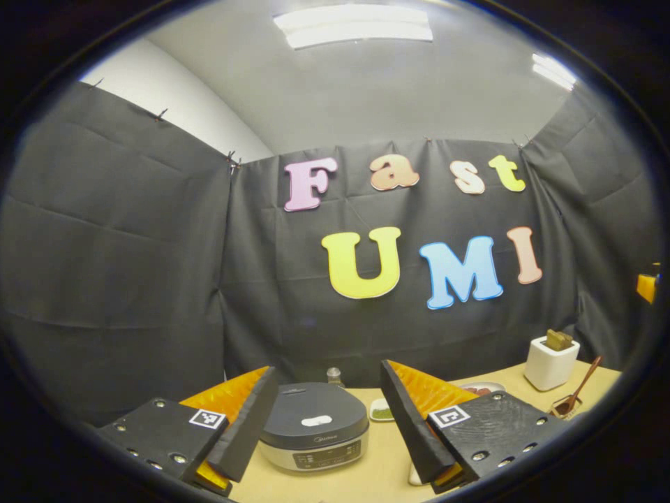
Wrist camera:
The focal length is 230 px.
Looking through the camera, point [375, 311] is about 0.925 m away.
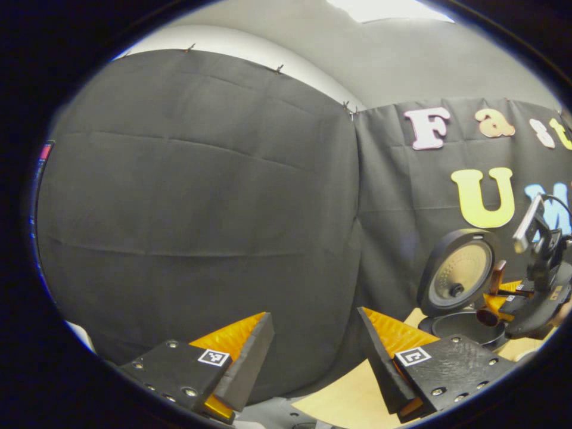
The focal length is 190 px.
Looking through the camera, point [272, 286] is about 0.688 m away.
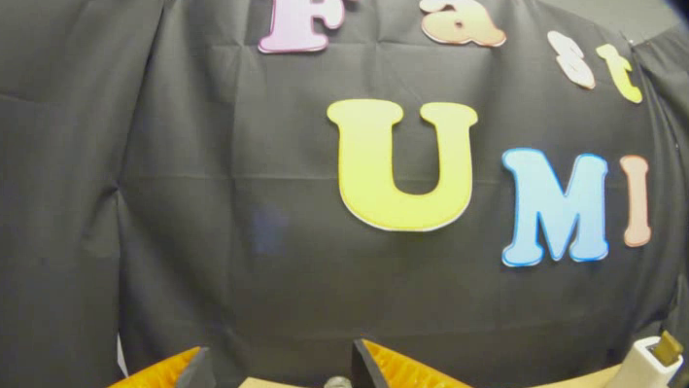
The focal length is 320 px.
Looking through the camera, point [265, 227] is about 0.696 m away.
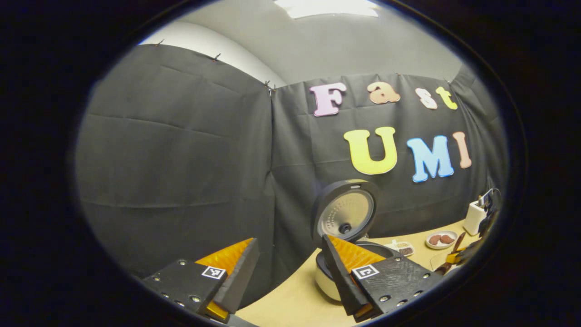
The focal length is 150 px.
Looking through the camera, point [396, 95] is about 0.819 m away.
